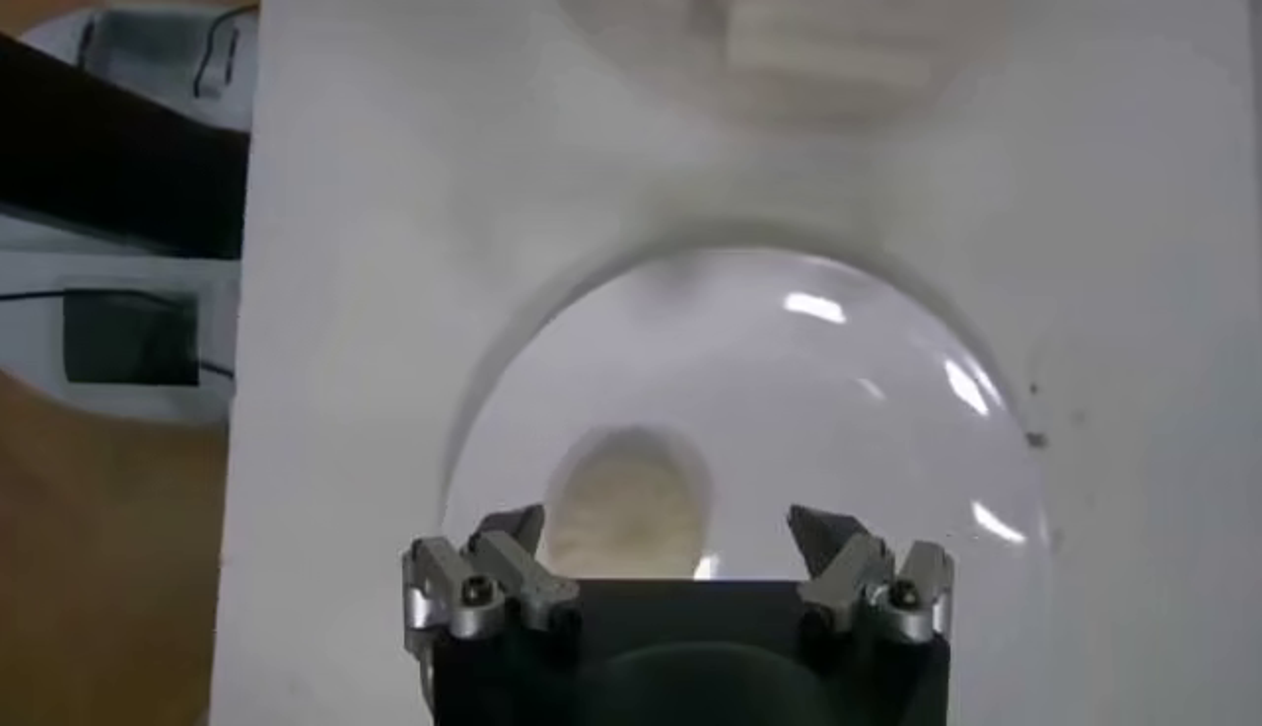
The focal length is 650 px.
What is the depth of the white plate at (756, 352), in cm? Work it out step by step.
True span ~ 28.3 cm
Edges: (519, 354), (1049, 548)
Span in pixels = sqrt((1049 - 519)**2 + (548 - 354)**2) = 564 px
Depth = focal length * true span / span in pixels = 650 * 28.3 / 564 = 32.6 cm
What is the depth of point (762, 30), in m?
0.36
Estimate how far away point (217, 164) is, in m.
0.79
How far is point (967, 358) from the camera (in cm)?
32.7
